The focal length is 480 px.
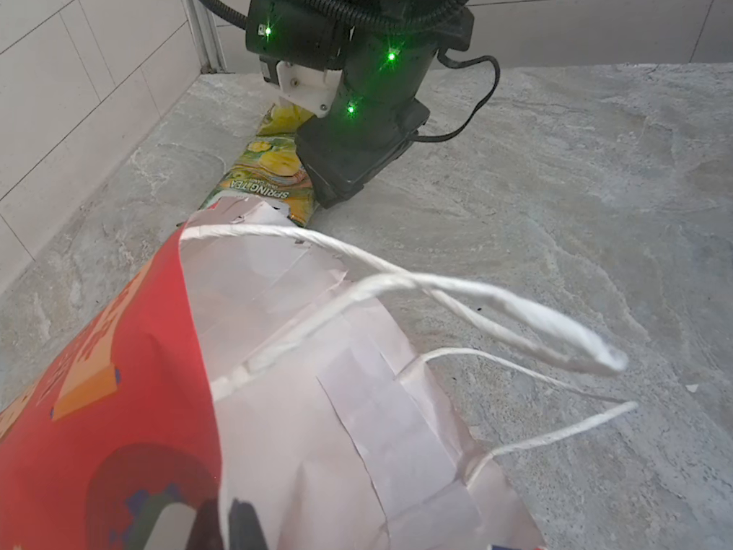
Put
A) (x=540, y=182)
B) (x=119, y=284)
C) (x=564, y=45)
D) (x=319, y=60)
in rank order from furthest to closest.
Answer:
1. (x=564, y=45)
2. (x=540, y=182)
3. (x=119, y=284)
4. (x=319, y=60)

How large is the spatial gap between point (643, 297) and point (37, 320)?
1.780ft

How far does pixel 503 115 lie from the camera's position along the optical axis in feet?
1.971

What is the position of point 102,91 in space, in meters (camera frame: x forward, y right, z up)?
(0.598, -0.366, 0.243)

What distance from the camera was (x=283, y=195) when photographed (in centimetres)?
51.1

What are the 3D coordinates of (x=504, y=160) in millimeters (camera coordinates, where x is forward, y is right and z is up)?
(550, 131, 110)

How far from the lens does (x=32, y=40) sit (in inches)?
18.89

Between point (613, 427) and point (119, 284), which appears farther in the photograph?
point (119, 284)

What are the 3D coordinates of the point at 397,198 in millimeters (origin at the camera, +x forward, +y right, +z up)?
(525, 26, 74)

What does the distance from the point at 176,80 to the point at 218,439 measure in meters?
0.801

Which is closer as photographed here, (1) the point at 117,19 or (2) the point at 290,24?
(2) the point at 290,24

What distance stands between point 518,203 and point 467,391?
0.650 feet

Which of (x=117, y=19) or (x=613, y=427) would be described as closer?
(x=613, y=427)

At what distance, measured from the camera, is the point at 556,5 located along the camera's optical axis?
697 mm

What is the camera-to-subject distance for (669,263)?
0.456 metres

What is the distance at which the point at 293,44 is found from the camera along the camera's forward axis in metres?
0.351

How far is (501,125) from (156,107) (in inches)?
19.60

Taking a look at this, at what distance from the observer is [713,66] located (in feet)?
2.046

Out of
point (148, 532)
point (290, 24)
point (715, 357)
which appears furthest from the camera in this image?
point (715, 357)

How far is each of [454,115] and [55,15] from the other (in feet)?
1.648

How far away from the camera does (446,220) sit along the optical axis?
50.1cm

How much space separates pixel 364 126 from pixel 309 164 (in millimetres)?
65

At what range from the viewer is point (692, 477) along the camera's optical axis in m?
0.354
